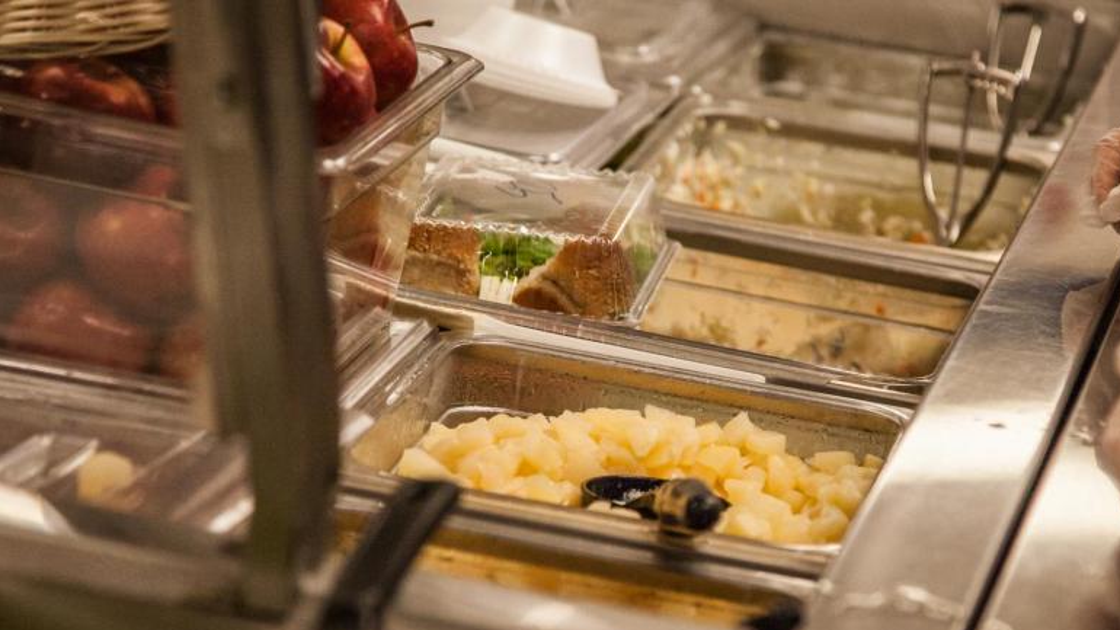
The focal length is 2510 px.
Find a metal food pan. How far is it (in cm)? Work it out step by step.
Pixel: (584, 384)
Opposite edges: (351, 384), (905, 424)
Span in the image = sqrt((905 - 351)^2 + (424 - 384)^2) = 555 px
Physical span ≈ 28.7 cm
Depth = focal length * physical span / span in the image = 2510 * 28.7 / 555 = 129.8 cm
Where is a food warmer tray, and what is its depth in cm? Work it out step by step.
Pixel: (825, 184)
Opposite edges: (633, 153), (1024, 213)
Span in the image = sqrt((1024 - 633)^2 + (213 - 153)^2) = 396 px
Physical span ≈ 27.6 cm
Depth = focal length * physical span / span in the image = 2510 * 27.6 / 396 = 174.9 cm
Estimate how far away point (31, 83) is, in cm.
109.6
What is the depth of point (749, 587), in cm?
107.8
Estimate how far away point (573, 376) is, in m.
1.313
